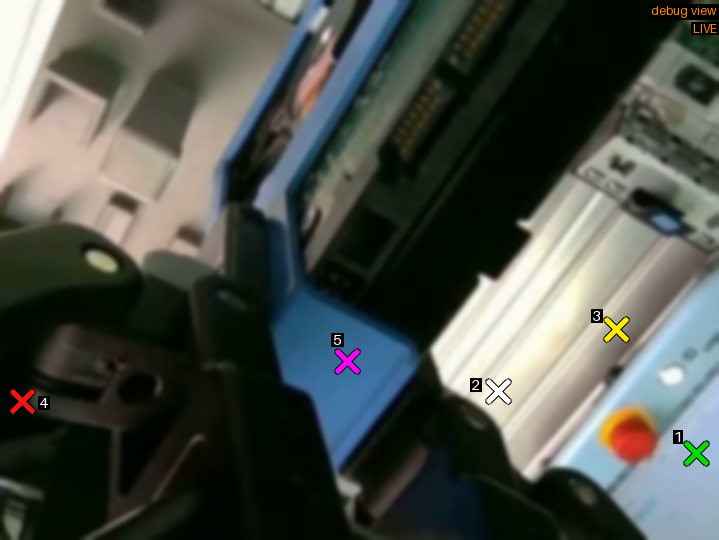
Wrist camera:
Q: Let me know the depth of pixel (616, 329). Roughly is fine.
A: Close to 582 millimeters.
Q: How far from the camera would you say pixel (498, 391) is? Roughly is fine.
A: Estimated at 595 millimeters.
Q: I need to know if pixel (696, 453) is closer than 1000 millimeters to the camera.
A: Yes
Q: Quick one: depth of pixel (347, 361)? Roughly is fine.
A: 136 millimeters.
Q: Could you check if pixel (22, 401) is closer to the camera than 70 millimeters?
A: No
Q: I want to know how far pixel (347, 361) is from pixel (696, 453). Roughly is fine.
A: Best guess: 526 millimeters.
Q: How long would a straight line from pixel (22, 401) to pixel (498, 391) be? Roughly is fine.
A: 517 millimeters or so.
